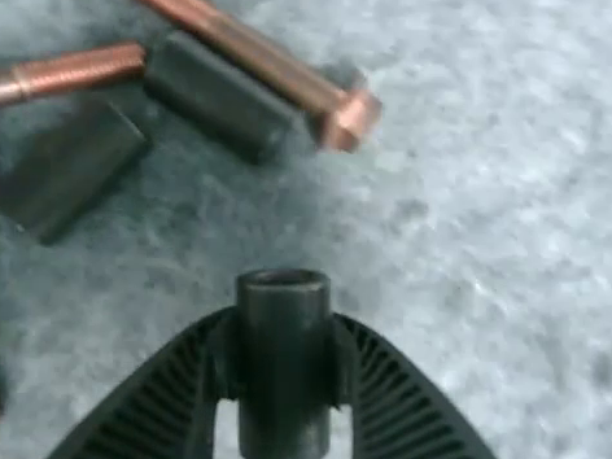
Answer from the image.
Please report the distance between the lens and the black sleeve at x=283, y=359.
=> 114 mm
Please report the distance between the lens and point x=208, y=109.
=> 137 mm
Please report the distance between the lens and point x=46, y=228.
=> 130 mm
